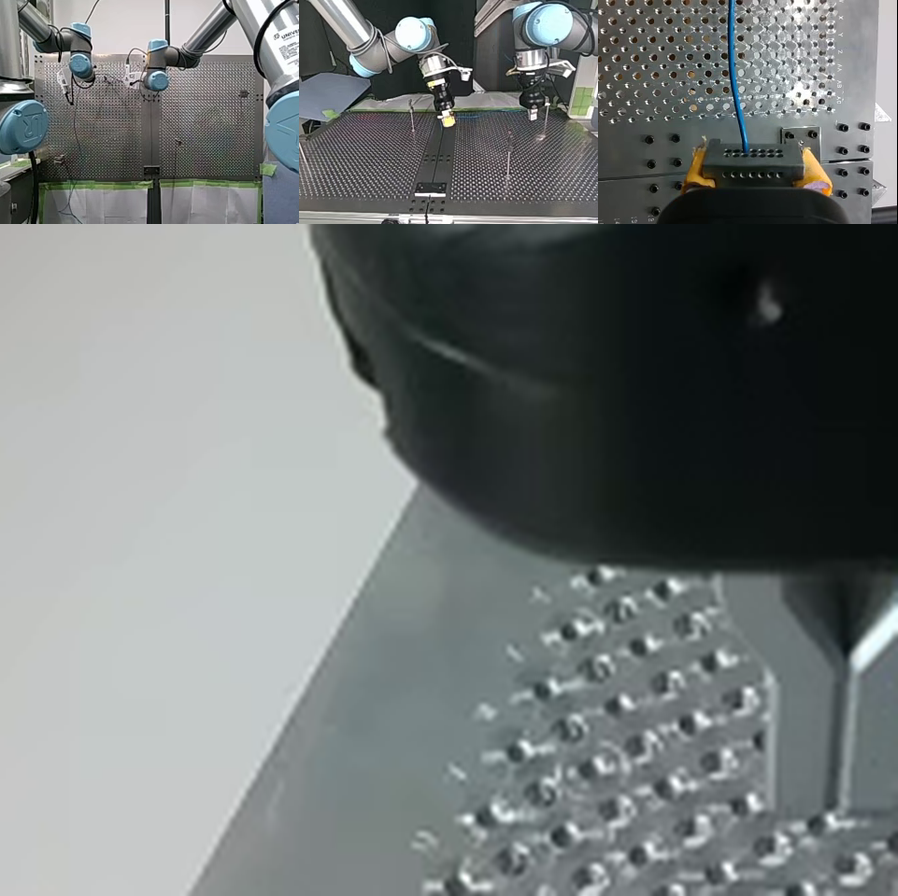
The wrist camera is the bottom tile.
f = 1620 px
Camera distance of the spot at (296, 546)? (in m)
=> The depth is 0.530 m.
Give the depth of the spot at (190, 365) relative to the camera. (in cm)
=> 59.6 cm.
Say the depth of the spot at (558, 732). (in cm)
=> About 41.3 cm from the camera.
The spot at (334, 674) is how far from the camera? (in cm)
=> Somewhere near 43.8 cm.
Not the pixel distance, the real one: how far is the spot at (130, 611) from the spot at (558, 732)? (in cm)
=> Looks like 17.3 cm.
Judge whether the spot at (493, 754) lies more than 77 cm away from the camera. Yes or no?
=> No
